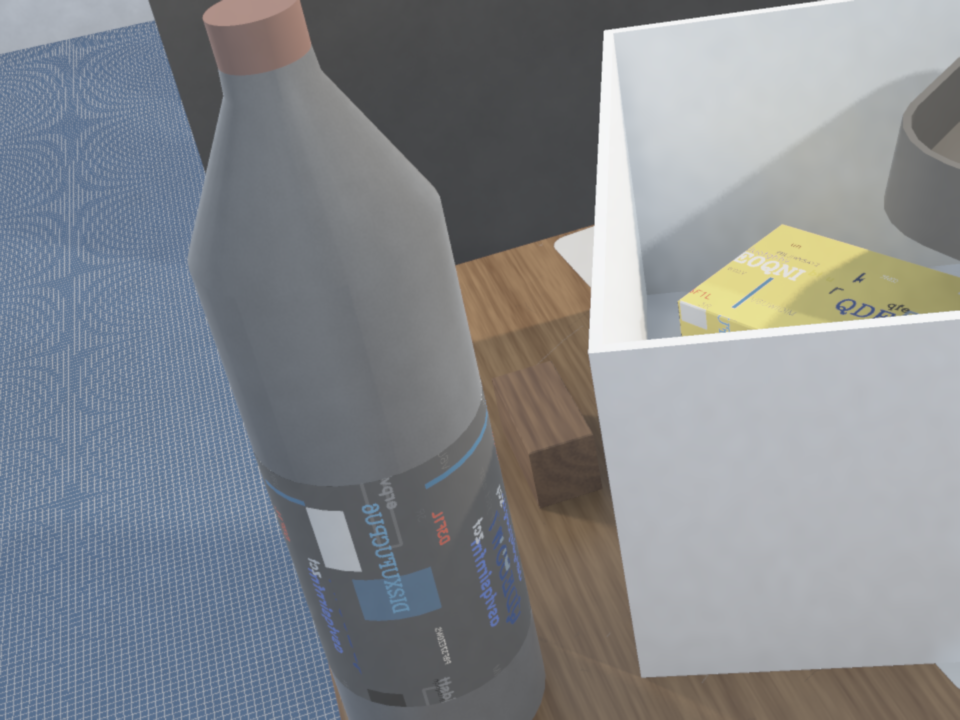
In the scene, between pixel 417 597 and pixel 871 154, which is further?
pixel 871 154

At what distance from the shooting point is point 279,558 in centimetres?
182.4

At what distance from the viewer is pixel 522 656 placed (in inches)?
21.34

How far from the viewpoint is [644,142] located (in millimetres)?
745

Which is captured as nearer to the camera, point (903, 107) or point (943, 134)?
point (943, 134)

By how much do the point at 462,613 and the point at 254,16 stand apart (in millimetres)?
233

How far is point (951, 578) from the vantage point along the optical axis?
0.518 m

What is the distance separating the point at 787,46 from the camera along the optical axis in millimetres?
705

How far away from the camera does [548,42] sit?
111.1 centimetres

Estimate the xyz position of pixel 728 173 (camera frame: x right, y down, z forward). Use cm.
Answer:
(14.0, -10.5, 75.1)

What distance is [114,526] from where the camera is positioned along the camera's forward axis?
1948mm

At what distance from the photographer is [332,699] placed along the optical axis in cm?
159.8

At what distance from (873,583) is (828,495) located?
0.050m

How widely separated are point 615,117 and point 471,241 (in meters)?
0.531

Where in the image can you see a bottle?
[359, 386]

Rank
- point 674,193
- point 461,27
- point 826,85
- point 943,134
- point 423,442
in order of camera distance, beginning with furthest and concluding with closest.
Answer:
point 461,27 → point 674,193 → point 826,85 → point 943,134 → point 423,442

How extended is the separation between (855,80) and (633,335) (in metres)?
0.198

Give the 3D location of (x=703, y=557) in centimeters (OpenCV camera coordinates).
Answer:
(8.8, 7.8, 52.3)
